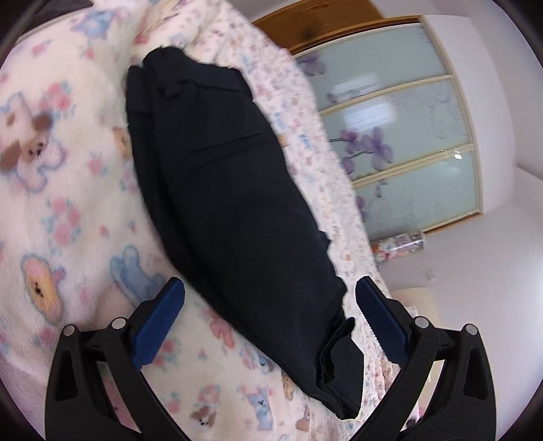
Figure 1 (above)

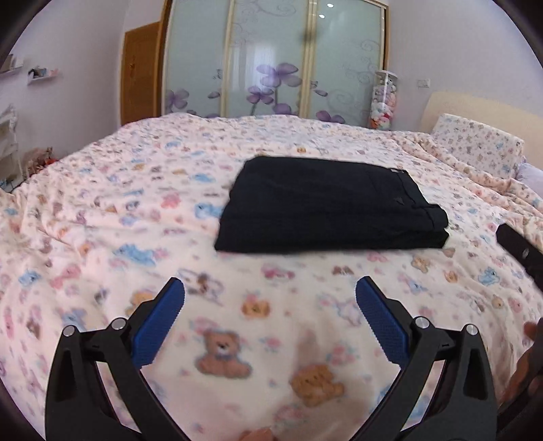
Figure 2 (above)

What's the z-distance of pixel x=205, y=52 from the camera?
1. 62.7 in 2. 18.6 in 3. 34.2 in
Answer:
1
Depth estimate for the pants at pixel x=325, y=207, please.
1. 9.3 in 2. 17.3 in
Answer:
1
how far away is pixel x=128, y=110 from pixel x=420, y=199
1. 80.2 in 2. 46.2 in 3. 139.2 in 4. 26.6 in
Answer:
3
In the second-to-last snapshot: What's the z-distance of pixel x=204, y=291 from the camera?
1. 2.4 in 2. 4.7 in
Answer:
2
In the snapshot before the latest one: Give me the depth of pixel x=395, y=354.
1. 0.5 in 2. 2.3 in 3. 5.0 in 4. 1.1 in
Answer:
2
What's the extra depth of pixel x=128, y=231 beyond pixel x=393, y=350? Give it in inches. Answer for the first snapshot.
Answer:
1.1 in
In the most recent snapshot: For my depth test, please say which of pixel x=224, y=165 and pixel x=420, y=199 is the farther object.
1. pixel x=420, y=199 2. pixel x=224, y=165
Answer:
2
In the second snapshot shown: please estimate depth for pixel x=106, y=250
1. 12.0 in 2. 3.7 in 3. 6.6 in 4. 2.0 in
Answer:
3
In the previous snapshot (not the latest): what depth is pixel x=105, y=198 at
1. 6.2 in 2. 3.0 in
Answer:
2
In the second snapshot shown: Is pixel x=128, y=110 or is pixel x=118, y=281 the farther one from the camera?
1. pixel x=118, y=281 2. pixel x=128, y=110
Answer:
2
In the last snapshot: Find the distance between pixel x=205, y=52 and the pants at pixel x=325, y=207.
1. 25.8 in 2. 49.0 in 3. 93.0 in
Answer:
3
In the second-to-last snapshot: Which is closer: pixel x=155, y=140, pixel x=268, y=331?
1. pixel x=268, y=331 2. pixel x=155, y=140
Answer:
2
